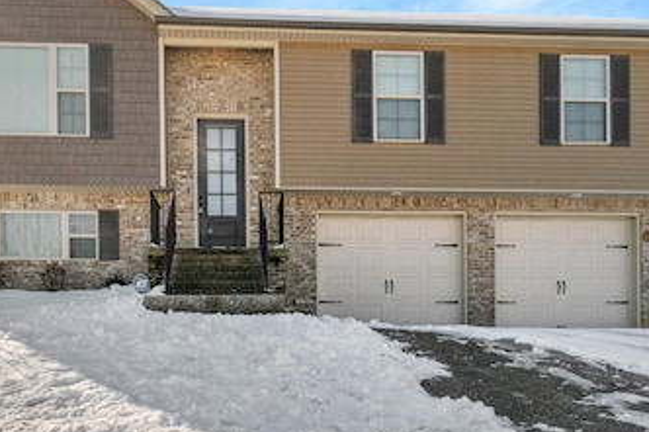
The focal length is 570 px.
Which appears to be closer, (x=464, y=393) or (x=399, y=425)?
(x=399, y=425)

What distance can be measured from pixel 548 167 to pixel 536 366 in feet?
18.5

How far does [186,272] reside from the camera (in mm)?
9179

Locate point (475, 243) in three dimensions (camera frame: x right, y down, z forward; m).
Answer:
(2.81, 0.53, 11.01)

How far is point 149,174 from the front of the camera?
9812 mm

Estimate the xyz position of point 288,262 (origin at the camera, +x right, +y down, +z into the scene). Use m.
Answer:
(-0.69, 0.85, 10.21)

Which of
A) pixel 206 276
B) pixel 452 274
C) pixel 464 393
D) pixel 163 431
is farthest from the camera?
pixel 452 274

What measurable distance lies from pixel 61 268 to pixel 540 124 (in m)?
9.16

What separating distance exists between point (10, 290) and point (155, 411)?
6748mm

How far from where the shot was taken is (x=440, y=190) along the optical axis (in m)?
10.7

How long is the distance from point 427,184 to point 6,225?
7.64 metres

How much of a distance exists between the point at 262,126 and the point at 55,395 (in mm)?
7121

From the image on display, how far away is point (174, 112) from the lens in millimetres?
10305

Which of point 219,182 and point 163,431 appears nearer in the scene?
point 163,431

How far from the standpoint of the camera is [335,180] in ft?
34.1

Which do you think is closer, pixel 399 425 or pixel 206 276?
pixel 399 425

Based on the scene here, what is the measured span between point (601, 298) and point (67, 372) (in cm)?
1003

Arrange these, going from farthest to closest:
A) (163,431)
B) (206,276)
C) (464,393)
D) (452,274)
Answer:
1. (452,274)
2. (206,276)
3. (464,393)
4. (163,431)

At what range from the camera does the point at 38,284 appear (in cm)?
958

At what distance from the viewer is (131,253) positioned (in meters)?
9.94

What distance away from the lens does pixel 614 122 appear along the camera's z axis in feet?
37.0

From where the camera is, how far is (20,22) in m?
9.56

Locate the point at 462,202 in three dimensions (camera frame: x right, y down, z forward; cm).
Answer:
(255, -25, 1101)
